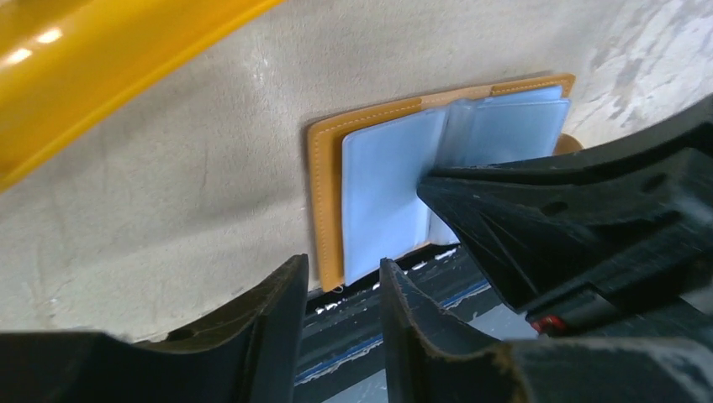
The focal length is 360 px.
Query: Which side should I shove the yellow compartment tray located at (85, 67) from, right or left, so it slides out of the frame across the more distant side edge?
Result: left
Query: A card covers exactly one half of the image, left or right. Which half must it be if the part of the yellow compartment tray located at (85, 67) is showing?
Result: right
